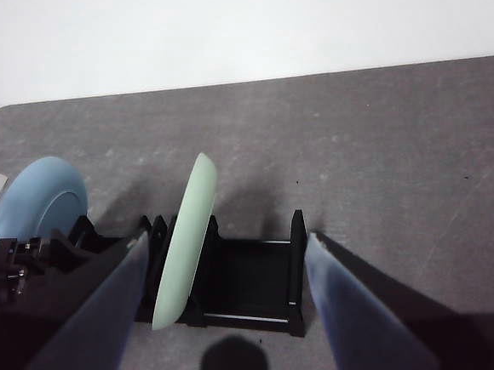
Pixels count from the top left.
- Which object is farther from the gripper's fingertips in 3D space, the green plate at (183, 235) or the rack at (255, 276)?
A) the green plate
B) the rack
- A)
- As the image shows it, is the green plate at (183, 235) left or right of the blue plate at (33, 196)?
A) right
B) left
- A)
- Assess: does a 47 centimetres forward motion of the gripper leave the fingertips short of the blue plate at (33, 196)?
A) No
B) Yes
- A)
